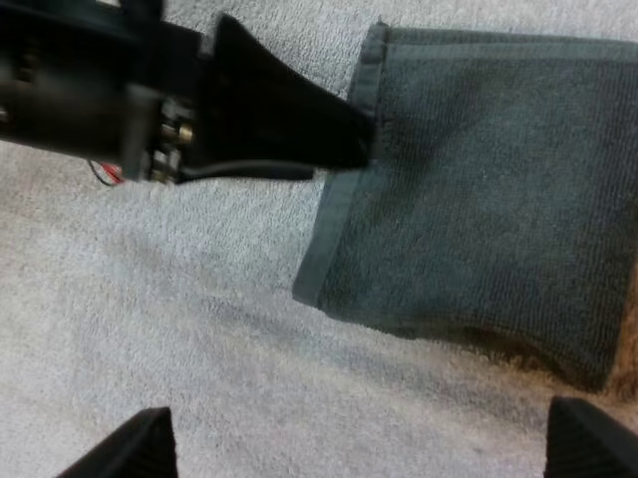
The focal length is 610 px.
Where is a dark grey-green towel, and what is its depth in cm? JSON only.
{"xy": [488, 223], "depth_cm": 30.5}
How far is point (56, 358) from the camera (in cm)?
40.1
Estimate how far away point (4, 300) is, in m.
0.42
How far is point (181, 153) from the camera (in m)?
0.22
